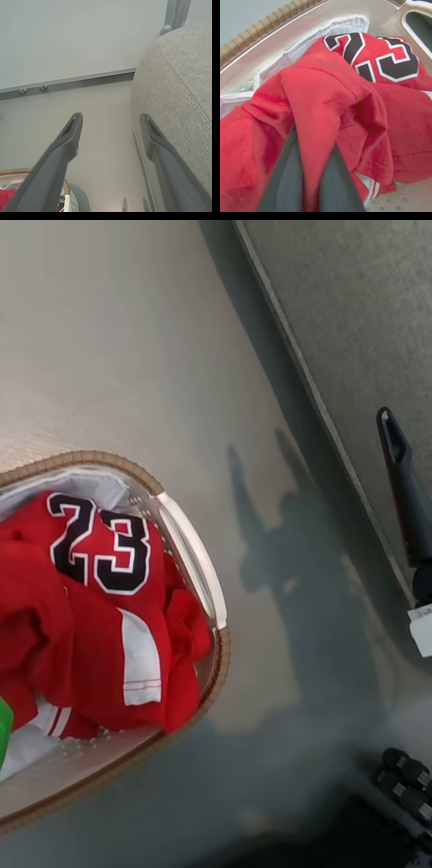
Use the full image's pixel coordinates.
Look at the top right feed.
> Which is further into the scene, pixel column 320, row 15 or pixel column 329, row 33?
Pixel column 329, row 33
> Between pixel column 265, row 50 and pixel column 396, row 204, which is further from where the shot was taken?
Pixel column 396, row 204
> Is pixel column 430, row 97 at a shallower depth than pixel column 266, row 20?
No
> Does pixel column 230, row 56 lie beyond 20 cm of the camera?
No
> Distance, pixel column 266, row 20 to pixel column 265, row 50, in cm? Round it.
3 cm
